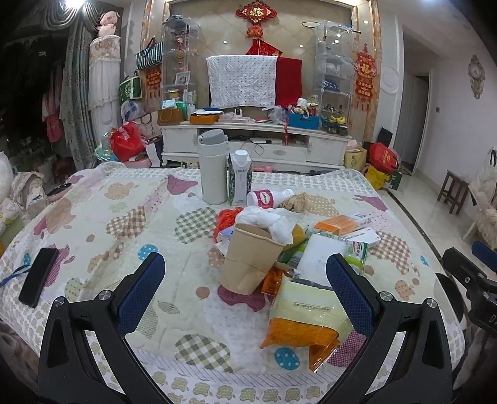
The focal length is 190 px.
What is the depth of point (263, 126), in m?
1.70
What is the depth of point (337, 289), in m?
0.09
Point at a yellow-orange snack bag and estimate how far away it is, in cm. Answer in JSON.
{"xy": [307, 323], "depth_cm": 15.7}
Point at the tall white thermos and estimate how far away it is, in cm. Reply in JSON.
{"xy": [213, 168], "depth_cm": 42.1}
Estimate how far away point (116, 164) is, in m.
0.68
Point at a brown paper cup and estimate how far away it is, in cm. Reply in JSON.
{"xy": [248, 258], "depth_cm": 23.6}
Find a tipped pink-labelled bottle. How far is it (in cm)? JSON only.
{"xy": [269, 197], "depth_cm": 42.7}
